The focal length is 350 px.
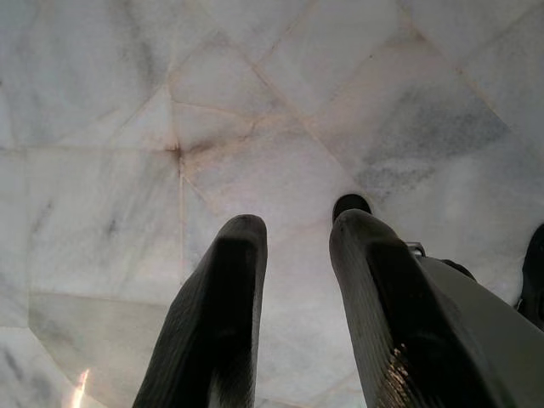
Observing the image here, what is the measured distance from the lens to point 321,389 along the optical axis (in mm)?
679

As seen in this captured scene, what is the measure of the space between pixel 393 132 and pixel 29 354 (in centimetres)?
95.7

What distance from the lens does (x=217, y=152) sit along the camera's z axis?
27.19 inches

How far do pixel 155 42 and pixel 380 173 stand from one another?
0.523m

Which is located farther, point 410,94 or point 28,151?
point 28,151

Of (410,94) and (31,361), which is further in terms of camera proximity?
(31,361)

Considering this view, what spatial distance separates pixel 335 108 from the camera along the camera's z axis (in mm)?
644

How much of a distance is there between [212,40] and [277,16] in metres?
0.136

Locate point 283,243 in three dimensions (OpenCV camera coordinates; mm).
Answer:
(16, 80, 674)

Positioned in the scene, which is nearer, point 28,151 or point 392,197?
point 392,197

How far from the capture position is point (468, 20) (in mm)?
604

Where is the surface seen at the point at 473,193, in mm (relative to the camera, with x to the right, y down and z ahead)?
(349, -15, 611)

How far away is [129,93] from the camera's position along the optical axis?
0.723 metres

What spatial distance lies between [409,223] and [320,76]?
31.7 cm

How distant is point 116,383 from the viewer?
2.545 feet

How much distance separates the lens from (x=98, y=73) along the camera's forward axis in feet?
2.421

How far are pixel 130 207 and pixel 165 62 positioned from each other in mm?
310

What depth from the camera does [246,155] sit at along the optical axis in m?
0.680

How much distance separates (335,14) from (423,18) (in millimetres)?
156

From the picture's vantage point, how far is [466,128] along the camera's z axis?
1.998 ft

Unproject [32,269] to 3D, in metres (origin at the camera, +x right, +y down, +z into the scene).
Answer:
(-0.563, 0.156, 0.802)
